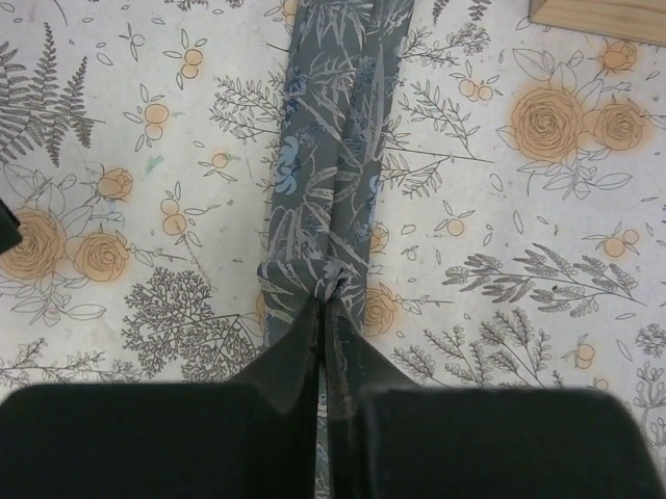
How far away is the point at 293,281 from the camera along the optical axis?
22.7cm

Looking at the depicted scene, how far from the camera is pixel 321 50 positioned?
233 millimetres

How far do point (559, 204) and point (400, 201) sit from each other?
0.088m

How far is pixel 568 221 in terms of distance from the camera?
248mm

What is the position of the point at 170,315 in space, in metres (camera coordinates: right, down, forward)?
(-0.087, 0.035, 0.239)

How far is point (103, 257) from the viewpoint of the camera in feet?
0.784

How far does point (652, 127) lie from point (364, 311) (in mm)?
191

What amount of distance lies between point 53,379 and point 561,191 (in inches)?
11.56

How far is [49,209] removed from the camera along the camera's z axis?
0.239 meters

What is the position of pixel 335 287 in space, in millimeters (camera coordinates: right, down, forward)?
(1, 19, 230)

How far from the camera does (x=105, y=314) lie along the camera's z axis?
0.238 meters

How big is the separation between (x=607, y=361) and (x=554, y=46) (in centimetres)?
17.7

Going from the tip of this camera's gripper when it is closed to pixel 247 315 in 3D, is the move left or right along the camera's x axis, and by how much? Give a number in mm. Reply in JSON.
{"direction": "left", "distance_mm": 44}

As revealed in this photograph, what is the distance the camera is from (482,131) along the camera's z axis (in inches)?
9.77

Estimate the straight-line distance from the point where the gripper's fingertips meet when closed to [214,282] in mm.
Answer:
110

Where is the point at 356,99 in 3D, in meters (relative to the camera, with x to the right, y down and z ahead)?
(0.012, -0.080, 0.239)

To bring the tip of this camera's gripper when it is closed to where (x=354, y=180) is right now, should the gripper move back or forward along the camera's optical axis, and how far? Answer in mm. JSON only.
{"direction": "forward", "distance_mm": 87}

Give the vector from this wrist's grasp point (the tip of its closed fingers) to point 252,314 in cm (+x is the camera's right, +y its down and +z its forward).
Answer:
(-4.1, 1.5, 9.2)

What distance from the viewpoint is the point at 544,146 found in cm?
24.9

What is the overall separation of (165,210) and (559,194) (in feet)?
0.705

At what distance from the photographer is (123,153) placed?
241 mm

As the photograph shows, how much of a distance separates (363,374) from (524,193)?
20.0 centimetres
